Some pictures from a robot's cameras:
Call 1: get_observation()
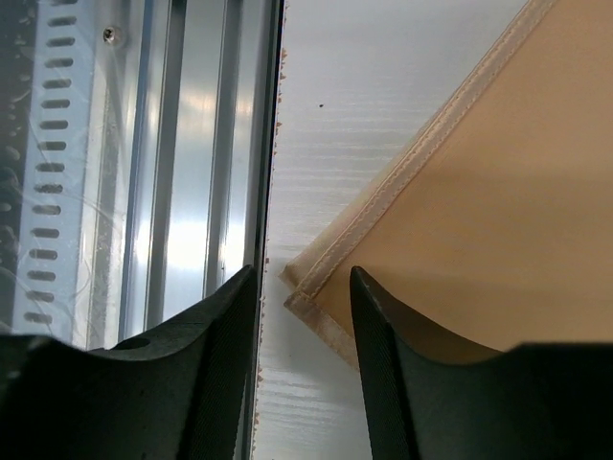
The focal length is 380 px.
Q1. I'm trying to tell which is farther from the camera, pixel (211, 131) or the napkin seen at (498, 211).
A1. Pixel (211, 131)

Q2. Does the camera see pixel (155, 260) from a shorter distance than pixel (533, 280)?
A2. No

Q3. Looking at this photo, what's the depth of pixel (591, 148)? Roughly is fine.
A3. 13 centimeters

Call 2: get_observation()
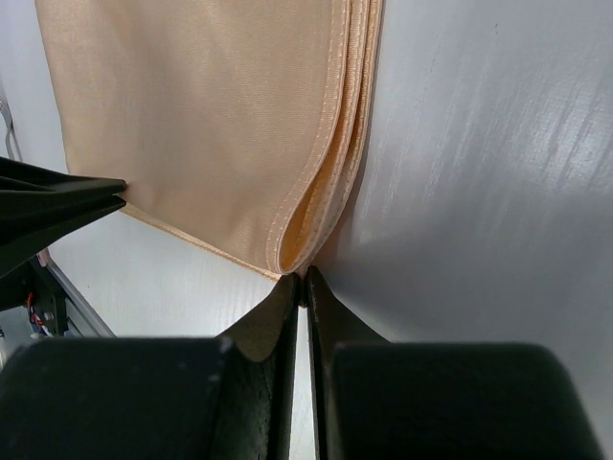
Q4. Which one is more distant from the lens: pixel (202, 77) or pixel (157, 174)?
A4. Pixel (157, 174)

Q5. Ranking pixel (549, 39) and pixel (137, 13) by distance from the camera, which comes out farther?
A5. Pixel (137, 13)

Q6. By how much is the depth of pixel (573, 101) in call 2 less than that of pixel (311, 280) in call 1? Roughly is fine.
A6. 7 centimeters

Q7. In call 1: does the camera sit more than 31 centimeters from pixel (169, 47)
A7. No

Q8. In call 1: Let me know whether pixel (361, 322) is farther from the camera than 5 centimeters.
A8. Yes

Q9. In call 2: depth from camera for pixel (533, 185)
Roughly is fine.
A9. 10 centimeters

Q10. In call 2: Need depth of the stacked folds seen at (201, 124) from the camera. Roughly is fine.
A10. 17 centimeters

